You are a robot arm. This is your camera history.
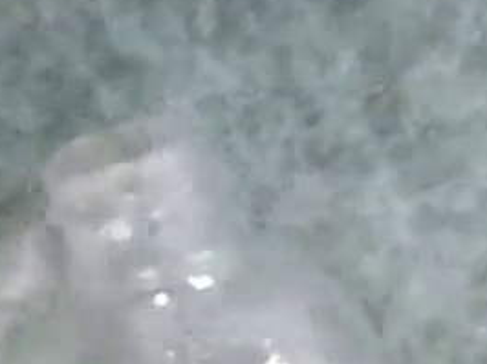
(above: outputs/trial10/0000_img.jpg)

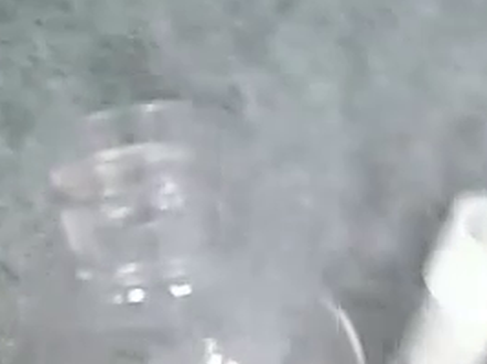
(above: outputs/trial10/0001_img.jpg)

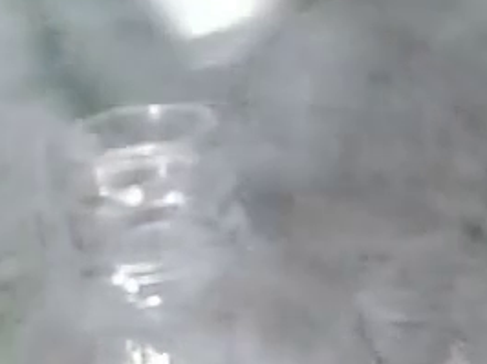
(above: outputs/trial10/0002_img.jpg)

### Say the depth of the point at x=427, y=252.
Approximately 14.9cm

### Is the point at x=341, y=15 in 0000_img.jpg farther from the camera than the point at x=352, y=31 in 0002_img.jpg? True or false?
False

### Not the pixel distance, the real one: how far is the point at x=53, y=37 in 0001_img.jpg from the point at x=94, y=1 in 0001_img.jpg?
Approximately 1.1cm

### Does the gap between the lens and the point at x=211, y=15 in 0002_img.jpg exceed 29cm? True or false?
False

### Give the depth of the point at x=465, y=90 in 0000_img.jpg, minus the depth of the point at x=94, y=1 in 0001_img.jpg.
-5.3cm

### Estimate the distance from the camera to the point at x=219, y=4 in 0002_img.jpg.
Approximately 13.4cm

